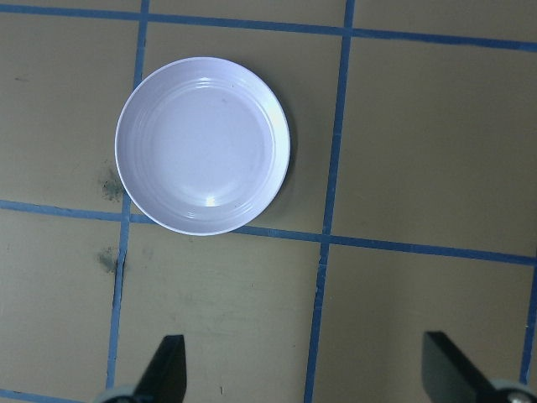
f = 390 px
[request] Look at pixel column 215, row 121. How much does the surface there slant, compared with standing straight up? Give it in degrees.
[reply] 88
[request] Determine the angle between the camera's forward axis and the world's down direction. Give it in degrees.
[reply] 5
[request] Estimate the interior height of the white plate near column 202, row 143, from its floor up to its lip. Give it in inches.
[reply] 0.9
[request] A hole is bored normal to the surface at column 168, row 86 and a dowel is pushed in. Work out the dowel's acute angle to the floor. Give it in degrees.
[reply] 55
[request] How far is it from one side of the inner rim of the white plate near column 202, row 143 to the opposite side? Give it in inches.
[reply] 7.4
